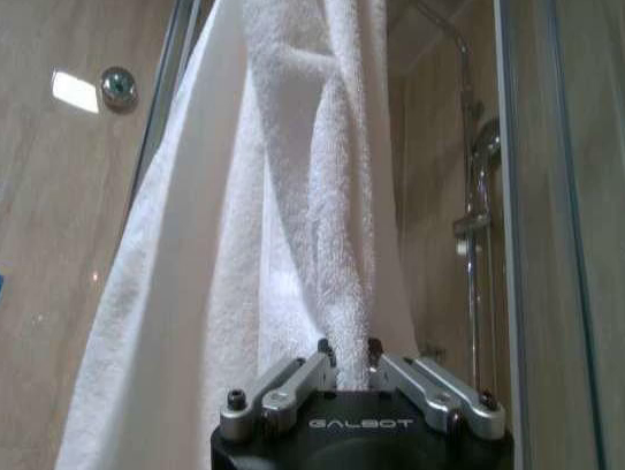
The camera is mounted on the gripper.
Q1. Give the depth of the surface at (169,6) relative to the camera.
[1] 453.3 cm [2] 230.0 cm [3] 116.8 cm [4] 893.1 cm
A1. [3]

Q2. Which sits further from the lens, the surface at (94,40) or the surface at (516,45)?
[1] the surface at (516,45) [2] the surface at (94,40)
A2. [2]

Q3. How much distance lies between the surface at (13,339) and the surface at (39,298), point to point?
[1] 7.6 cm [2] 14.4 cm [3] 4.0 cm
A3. [1]

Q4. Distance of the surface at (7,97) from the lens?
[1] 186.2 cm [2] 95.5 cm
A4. [2]

